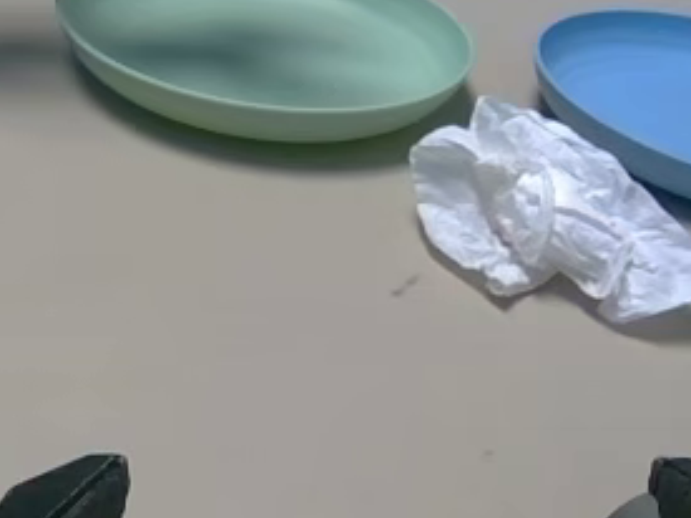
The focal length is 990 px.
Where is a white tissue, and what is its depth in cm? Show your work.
Position in the image: (523, 202)
Edge pixels: (449, 127), (640, 317)
Size in pixels = √((640 - 449)² + (317 - 127)²) = 269 px
Real size ≈ 9.5 cm
Distance from the camera = focal length · real size / size in pixels = 990 · 9.5 / 269 = 35.0 cm
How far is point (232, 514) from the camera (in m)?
0.254
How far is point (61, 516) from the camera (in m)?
0.102
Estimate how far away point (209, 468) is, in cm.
26.4
